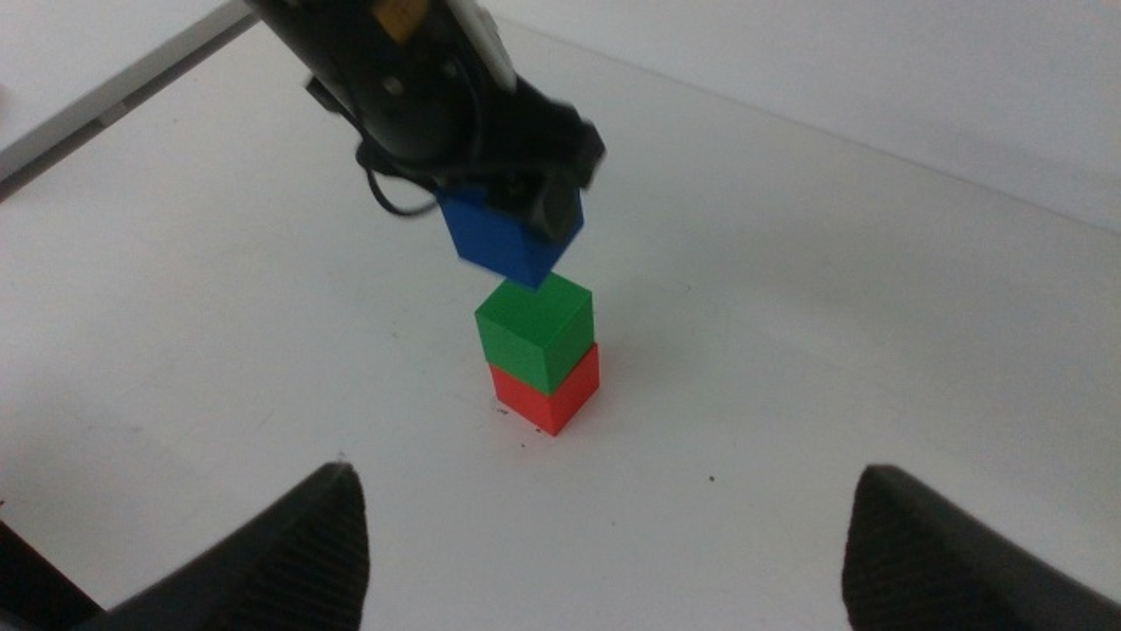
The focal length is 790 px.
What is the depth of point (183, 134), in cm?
71.1
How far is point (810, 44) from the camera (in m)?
0.629
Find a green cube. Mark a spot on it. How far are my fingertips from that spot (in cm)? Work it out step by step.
Where the fingertips would meet: at (605, 525), depth ≈ 11.9 cm
Green cube: at (535, 323), depth ≈ 45.6 cm
Ahead = object depth - fingertip depth = 45.6 - 11.9 = 33.7 cm
Right of the fingertips ≈ -2.2 cm
Down from the fingertips ≈ -2.6 cm
Straight-line distance = sqrt(ahead^2 + right^2 + down^2) = sqrt(33.7^2 + (-2.2)^2 + (-2.6)^2) = 33.9 cm
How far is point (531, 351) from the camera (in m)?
0.456
